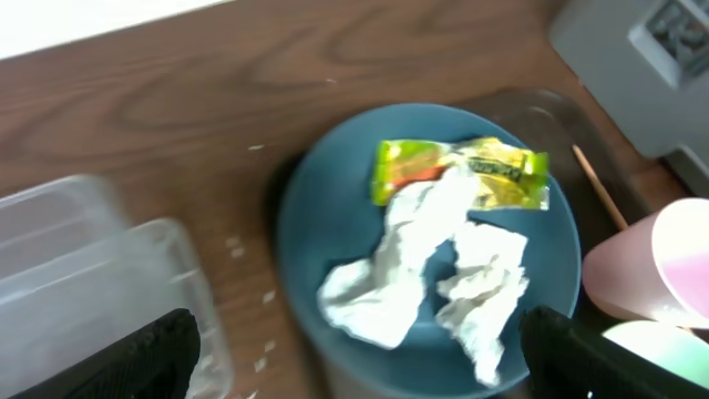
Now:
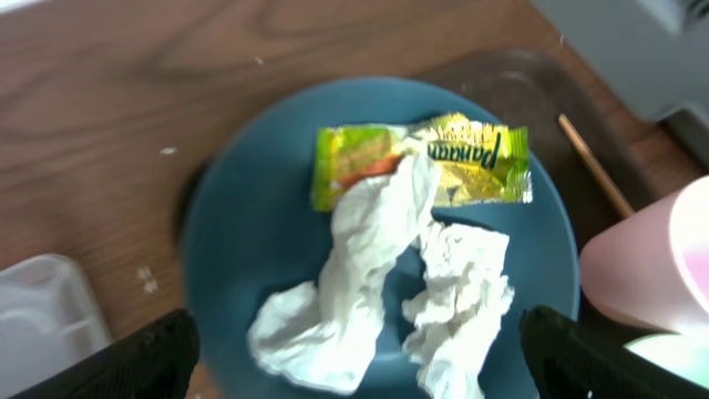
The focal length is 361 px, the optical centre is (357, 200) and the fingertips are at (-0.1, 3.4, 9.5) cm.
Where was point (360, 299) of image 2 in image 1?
[406, 275]
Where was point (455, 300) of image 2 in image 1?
[481, 283]
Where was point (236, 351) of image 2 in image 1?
[309, 305]
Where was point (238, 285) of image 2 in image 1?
[311, 256]
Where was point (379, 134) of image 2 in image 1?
[428, 148]
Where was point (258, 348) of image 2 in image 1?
[325, 305]
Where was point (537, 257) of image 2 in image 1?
[549, 255]
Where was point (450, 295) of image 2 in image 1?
[477, 278]
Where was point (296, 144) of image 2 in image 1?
[360, 152]
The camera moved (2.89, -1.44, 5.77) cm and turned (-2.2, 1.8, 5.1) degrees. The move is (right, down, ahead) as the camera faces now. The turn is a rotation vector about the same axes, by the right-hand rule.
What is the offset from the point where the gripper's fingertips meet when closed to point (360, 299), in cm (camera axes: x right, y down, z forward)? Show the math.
In image 1: (406, 275)
Lens distortion: small
With the camera's turn undone = (406, 275) rotated by (2.2, -1.8, -5.1) degrees = (400, 256)
Parallax in y = 256 − 299 = -43 px
Pixels from centre = 256 − 200 = 56 px
Depth = (focal length × move down − pixels from centre × move ahead) ÷ parallax = (361 × (-1.44) − 56 × 5.77) ÷ (-43) = (-519.84 − 323.12) ÷ (-43) = -842.96 ÷ (-43) = 19.6 cm
Right of the camera = (x − centre x) × depth ÷ focal length = (360 − 357) × 19.6 ÷ 361 = 0.2 cm
Down from the camera = (y − centre y) × depth ÷ focal length = (299 − 200) × 19.6 ÷ 361 = 5.4 cm
From the fingertips = (right, down, depth) − fingertips = (0.2, 5.4, 19.6) − (-0.1, 3.4, 9.5) = (0.3, 2.0, 10.1) cm
Between the fingers? no
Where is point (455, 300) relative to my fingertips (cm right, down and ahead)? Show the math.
In image 1: (481, 283)
Lens distortion: small
With the camera's turn undone = (481, 283) rotated by (2.2, -1.8, -5.1) degrees = (474, 257)
Parallax in y = 257 − 300 = -43 px
Pixels from centre = 257 − 200 = 57 px
Depth = (focal length × move down − pixels from centre × move ahead) ÷ parallax = (361 × (-1.44) − 57 × 5.77) ÷ (-43) = (-519.84 − 328.89) ÷ (-43) = -848.73 ÷ (-43) = 19.7 cm
Right of the camera = (x − centre x) × depth ÷ focal length = (455 − 357) × 19.7 ÷ 361 = 5.3 cm
Down from the camera = (y − centre y) × depth ÷ focal length = (300 − 200) × 19.7 ÷ 361 = 5.5 cm
From the fingertips = (right, down, depth) − fingertips = (5.3, 5.5, 19.7) − (-0.1, 3.4, 9.5) = (5.4, 2.1, 10.2) cm
Between the fingers? no
